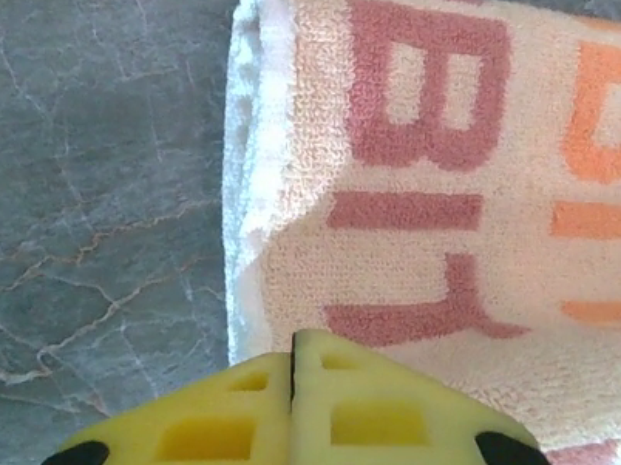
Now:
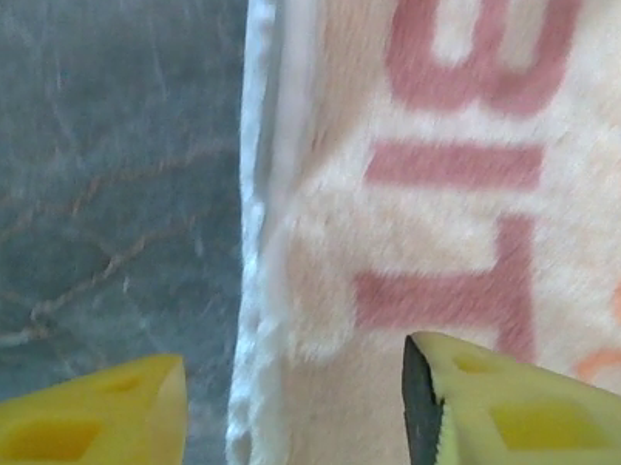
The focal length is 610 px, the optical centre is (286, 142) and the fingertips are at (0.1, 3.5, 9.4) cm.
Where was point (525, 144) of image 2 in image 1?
[468, 193]
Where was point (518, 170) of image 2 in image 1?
[462, 214]
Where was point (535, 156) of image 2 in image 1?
[476, 203]
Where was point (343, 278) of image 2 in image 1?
[315, 307]
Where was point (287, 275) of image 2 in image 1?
[265, 307]
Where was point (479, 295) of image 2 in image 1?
[439, 318]
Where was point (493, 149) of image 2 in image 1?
[440, 197]
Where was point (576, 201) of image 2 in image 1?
[513, 240]
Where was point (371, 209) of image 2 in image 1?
[336, 249]
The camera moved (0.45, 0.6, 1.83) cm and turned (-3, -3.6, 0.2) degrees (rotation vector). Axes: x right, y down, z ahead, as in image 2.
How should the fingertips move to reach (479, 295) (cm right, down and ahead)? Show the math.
Same point in image 1: (439, 318)
Lens distortion: small
Corrected for the turn = (439, 318) rotated by (3, 3.6, -0.2) degrees = (479, 286)
Parallax in y = 286 - 295 = -9 px, too small to triangulate
Depth by eye ≈ 12.7 cm
Right of the camera = (x - centre x) * depth / focal length = (479 - 286) * 12.7 / 610 = 4.0 cm
Down from the camera = (y - centre y) * depth / focal length = (295 - 142) * 12.7 / 610 = 3.2 cm
Offset = (right, down, depth) - fingertips = (4.0, 3.2, 12.7) - (0.1, 3.5, 9.4) = (3.9, -0.3, 3.3) cm
Would the fingertips close on that exact spot? no
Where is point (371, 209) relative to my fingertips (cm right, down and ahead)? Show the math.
Same point in image 1: (336, 249)
Lens distortion: small
Corrected for the turn = (336, 249) rotated by (3, 3.6, -0.2) degrees = (375, 217)
Parallax in y = 217 - 209 = 8 px, too small to triangulate
Depth by eye ≈ 12.1 cm
Right of the camera = (x - centre x) * depth / focal length = (371 - 286) * 12.1 / 610 = 1.7 cm
Down from the camera = (y - centre y) * depth / focal length = (209 - 142) * 12.1 / 610 = 1.3 cm
Offset = (right, down, depth) - fingertips = (1.7, 1.3, 12.1) - (0.1, 3.5, 9.4) = (1.6, -2.2, 2.7) cm
Would the fingertips close on that exact spot? no
